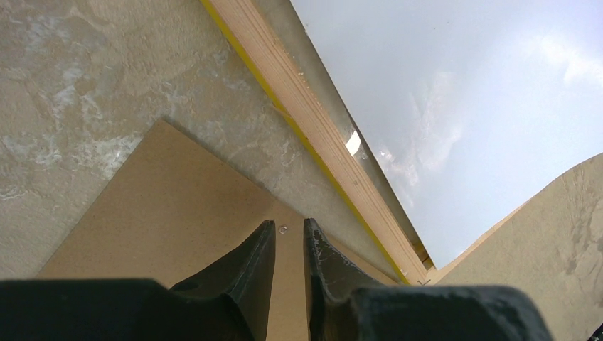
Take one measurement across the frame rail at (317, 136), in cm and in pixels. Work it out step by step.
Actual size ≈ 1.8 cm
Edge pixels: (305, 145), (334, 125)
Size in pixels = √((334 - 305)² + (145 - 125)²) = 35 px
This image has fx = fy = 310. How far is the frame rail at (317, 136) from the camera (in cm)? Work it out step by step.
Distance from the camera = focal length × actual size / size in pixels = 310 × 1.8 / 35 = 15.9 cm
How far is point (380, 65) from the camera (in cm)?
17.5
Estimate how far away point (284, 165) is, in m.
0.173
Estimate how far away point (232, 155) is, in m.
0.164
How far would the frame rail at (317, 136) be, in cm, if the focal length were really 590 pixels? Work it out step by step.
Distance from the camera = focal length × actual size / size in pixels = 590 × 1.8 / 35 = 30.3 cm
